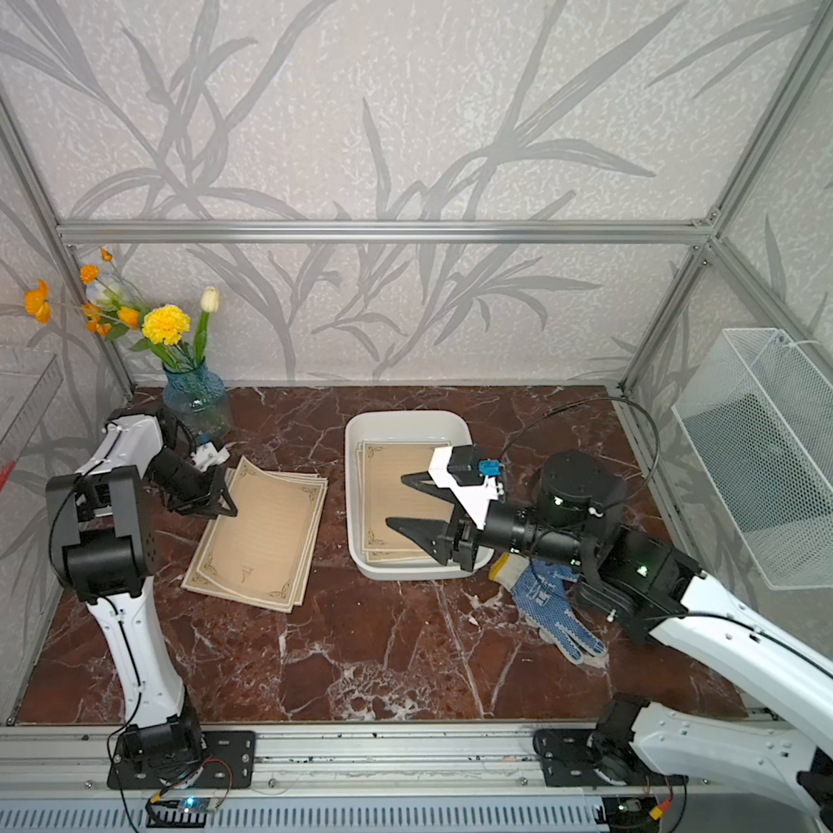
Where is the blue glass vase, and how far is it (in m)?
(191, 384), 1.040 m
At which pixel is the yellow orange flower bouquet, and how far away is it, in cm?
(109, 302), 101.5 cm
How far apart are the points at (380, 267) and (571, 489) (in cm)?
71.0
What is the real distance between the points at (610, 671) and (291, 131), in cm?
100.3
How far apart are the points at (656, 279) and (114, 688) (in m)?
1.239
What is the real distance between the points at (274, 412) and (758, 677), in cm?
94.4
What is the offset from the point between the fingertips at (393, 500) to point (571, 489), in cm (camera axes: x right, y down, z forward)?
14.8, -2.8, -13.6
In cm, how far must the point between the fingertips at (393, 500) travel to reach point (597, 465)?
22.0
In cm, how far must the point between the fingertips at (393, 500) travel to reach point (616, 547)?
23.1
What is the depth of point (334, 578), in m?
0.932
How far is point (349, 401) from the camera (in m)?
1.213
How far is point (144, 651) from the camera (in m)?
0.608
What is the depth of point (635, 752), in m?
0.628
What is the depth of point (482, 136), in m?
0.862
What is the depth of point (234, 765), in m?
0.741
